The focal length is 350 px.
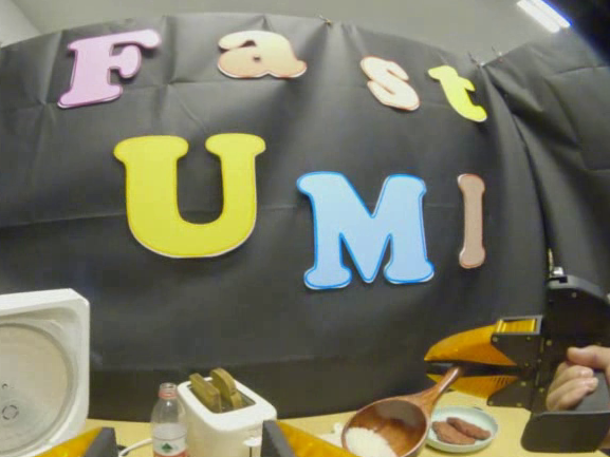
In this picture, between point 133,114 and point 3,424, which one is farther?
point 133,114

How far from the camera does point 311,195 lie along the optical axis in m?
0.832

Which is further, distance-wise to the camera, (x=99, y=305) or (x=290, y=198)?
(x=290, y=198)

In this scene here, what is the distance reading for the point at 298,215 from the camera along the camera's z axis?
2.689 feet

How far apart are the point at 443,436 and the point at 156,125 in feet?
3.576

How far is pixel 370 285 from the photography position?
0.851 m

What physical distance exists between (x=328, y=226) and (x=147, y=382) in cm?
61.8

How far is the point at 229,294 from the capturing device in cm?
74.4

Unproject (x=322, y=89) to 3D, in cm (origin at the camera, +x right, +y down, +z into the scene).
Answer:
(8.3, -45.0, 90.3)

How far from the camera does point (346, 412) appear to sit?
31.76 inches

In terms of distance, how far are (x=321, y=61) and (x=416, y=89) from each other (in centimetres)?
32.5

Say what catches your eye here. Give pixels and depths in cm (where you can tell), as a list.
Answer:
- bottle [169, 426]: 44.9 cm
- toaster [229, 421]: 46.4 cm
- wooden spoon [393, 423]

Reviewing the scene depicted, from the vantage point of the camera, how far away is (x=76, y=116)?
0.682m

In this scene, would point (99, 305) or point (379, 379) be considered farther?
point (379, 379)

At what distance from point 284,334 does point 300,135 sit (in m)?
0.563

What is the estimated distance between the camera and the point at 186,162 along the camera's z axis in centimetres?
75.2

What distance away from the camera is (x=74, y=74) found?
704 mm

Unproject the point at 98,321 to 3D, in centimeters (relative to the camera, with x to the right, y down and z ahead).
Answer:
(-46.2, 23.6, 63.2)
